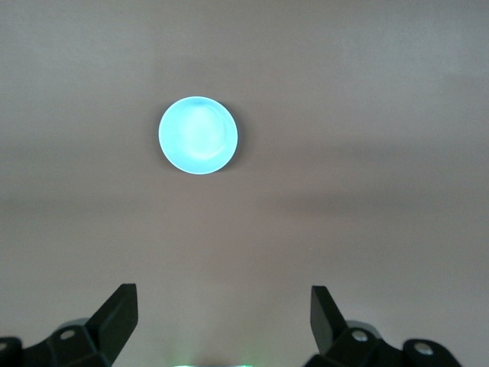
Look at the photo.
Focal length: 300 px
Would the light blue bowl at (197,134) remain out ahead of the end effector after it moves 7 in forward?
yep

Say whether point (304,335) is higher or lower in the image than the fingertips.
lower

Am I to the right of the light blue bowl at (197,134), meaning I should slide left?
yep

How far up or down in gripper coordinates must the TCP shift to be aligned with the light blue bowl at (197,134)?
4.1 in up

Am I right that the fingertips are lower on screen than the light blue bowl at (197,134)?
yep

